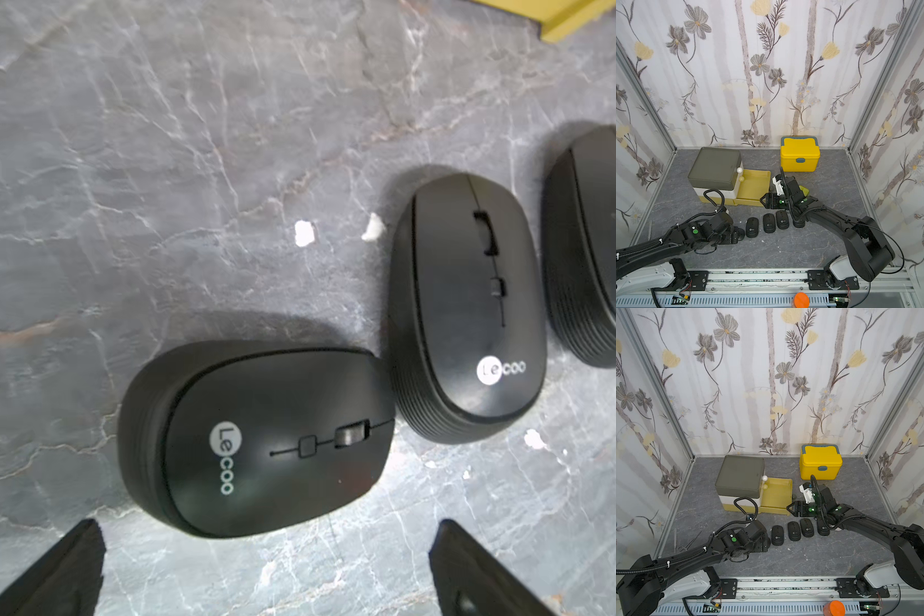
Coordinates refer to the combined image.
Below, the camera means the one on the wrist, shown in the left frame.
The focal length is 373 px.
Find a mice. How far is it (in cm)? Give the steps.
Position in the image: (466, 310)
Opposite edges: (386, 308), (545, 308)
Size in pixels = 545 − 386 = 159 px
Actual size ≈ 5.8 cm
Depth = focal length × actual size / size in pixels = 373 × 5.8 / 159 = 13.6 cm
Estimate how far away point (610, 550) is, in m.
0.193
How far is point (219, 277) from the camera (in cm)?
13.5
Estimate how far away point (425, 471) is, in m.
0.161
